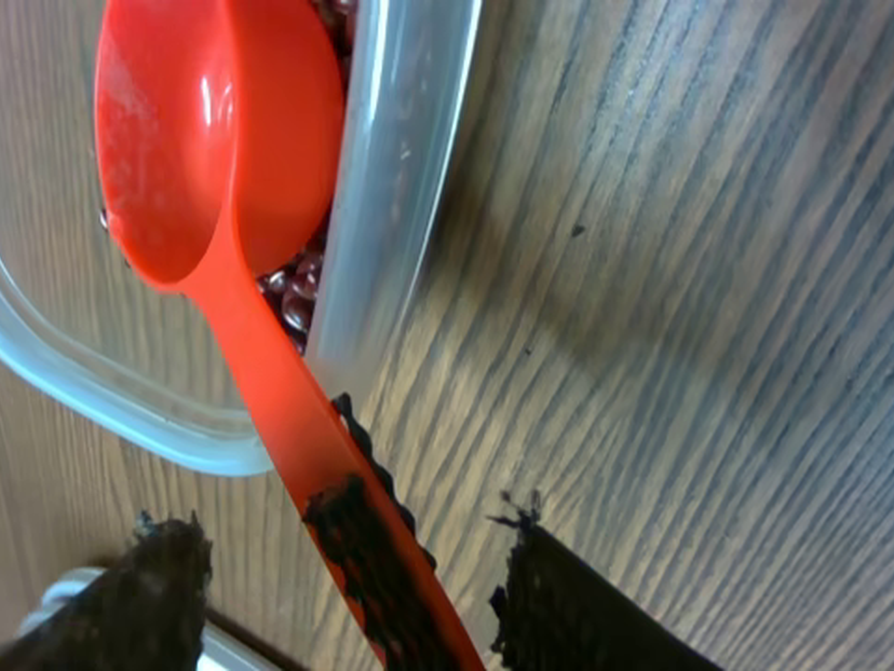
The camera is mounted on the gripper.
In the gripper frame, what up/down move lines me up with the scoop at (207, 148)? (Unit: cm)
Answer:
Up 5.2 cm.
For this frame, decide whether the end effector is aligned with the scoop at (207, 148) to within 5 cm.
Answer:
Nope.
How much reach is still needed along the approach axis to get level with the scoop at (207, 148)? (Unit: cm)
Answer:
Roughly 7.1 cm.
